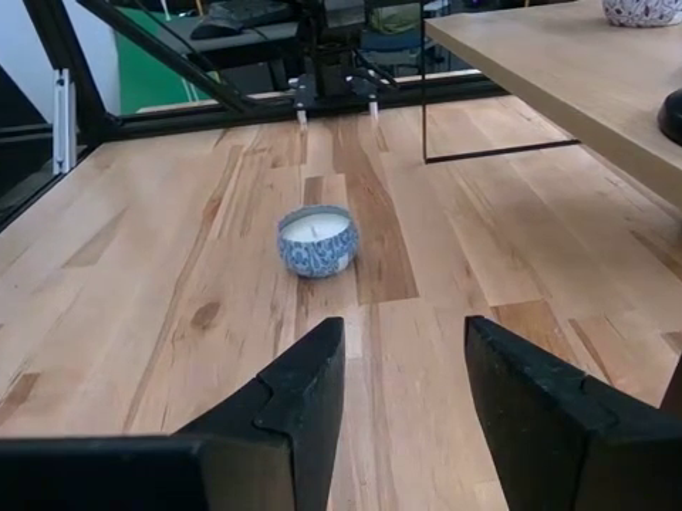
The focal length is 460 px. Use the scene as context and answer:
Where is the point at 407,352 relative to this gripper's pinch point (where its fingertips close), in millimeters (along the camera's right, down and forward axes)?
(24, 42, 176)

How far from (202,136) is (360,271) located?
0.437 metres

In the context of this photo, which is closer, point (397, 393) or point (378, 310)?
point (397, 393)

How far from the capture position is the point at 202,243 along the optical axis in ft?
1.409

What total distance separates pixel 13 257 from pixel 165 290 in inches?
7.36

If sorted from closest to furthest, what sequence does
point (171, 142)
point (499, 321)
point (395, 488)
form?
1. point (395, 488)
2. point (499, 321)
3. point (171, 142)

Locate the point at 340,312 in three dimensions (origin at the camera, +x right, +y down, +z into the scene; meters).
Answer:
(0.000, 0.040, 0.323)

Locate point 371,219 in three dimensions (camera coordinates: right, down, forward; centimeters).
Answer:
(2.9, -3.4, 42.7)

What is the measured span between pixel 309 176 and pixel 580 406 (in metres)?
0.479

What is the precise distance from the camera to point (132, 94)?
6.270 ft

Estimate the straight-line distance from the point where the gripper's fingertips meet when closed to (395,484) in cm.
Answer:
14.1

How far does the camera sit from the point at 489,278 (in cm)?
33.3

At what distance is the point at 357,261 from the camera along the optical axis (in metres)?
0.372

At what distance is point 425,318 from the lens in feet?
1.009

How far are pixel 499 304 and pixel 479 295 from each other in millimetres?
16

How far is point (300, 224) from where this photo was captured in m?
0.370

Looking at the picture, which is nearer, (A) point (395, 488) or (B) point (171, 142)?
(A) point (395, 488)

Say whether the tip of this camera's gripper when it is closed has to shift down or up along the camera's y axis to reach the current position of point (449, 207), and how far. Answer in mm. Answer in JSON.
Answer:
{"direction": "up", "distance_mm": 63}

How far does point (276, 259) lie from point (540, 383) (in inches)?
13.09

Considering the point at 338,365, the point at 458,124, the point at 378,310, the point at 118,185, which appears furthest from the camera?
the point at 458,124

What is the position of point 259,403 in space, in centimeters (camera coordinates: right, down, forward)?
(-1.2, 2.1, 6.6)

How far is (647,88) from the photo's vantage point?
0.195 m

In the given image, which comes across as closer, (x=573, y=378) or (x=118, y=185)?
(x=573, y=378)

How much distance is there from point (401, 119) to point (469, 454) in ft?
1.704

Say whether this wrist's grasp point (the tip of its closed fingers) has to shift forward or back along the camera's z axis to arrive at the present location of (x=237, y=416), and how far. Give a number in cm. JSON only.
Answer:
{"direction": "back", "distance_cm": 4.5}

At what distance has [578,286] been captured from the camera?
314 millimetres

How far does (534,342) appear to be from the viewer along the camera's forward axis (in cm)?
27.6
